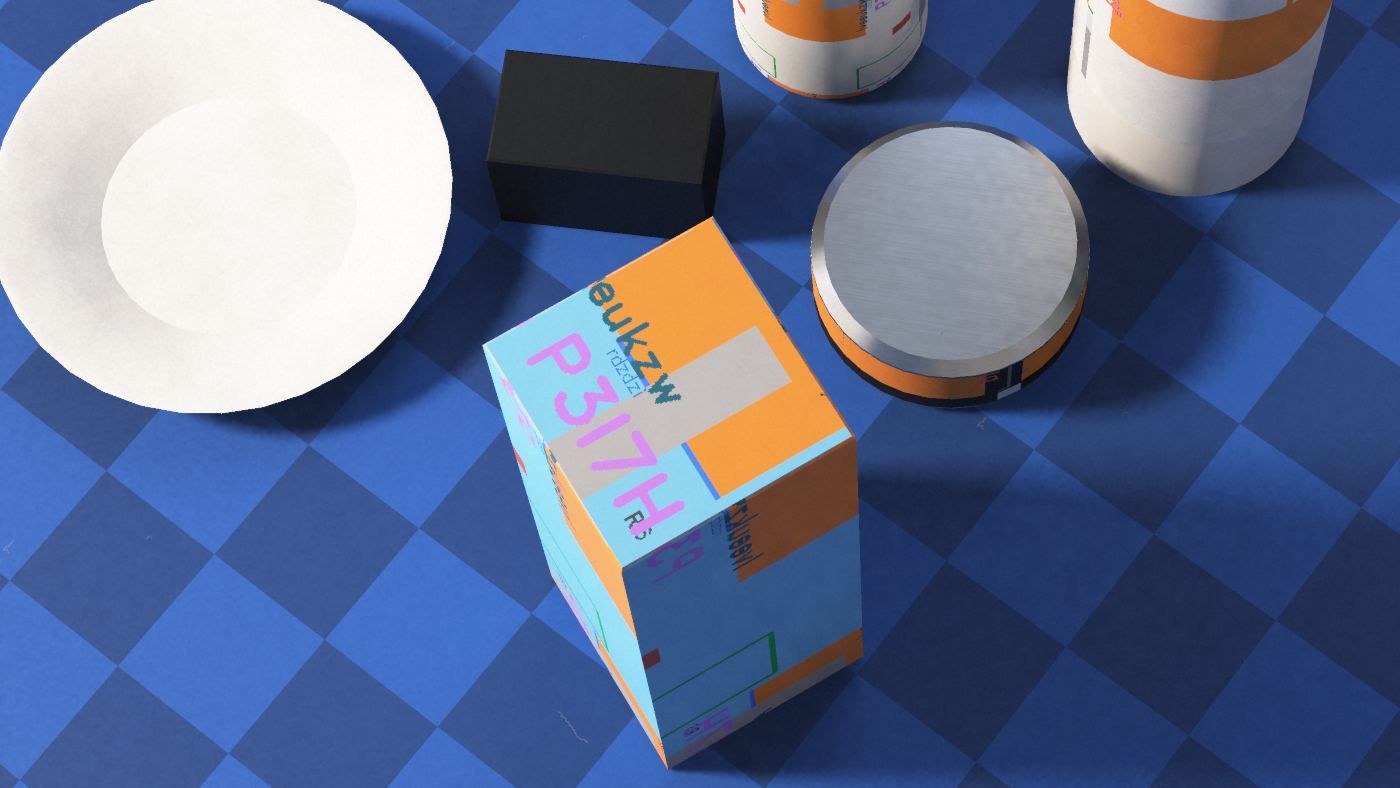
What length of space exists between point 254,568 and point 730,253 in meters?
0.250

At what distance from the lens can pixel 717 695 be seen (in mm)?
1020

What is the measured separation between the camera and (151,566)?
1092 mm

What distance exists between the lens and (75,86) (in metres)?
1.134

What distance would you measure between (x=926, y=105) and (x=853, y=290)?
0.291 ft

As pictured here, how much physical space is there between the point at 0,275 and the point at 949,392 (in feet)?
0.978

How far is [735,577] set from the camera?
93.3cm

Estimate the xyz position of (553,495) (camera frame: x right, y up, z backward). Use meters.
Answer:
(-0.039, -0.027, -0.939)

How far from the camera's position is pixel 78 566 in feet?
3.587

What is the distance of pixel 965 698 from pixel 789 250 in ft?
0.511

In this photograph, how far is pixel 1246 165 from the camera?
1.104 meters

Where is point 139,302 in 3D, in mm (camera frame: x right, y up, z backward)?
(-177, 29, -1119)

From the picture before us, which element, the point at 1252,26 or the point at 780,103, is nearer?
the point at 1252,26

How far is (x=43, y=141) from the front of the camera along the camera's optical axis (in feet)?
3.701

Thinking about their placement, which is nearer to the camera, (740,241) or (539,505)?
(539,505)

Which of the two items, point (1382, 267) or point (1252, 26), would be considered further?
point (1382, 267)

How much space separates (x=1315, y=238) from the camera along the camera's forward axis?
1.110m

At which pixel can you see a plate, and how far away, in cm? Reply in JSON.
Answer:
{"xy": [221, 201], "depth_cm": 113.0}

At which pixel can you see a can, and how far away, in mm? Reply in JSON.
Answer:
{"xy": [949, 264], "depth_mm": 1076}
